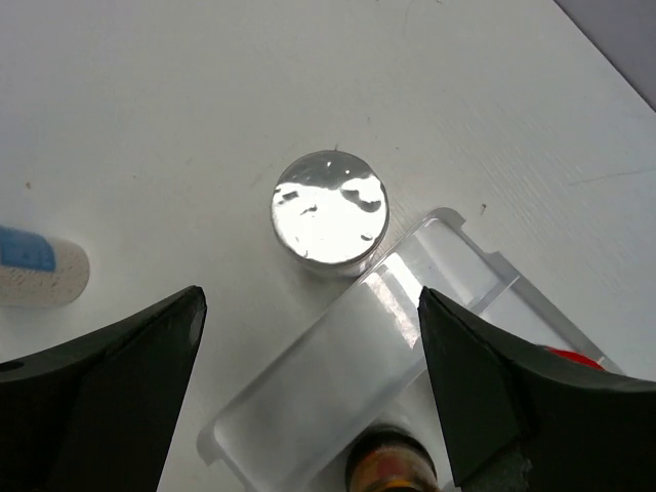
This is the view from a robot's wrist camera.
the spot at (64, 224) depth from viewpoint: 14 inches
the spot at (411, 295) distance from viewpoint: 13 inches
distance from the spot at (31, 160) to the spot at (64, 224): 3 inches
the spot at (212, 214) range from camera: 14 inches
